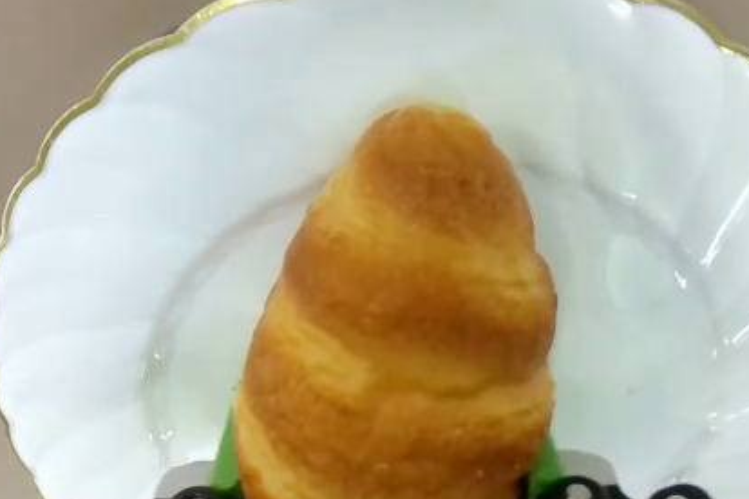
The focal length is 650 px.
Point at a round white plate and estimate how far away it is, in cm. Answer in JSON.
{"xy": [690, 197], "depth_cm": 11.6}
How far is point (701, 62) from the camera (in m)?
0.100
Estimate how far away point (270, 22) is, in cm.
10.4
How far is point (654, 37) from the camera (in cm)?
10.0
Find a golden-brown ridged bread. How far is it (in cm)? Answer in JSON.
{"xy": [393, 409], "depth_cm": 9.9}
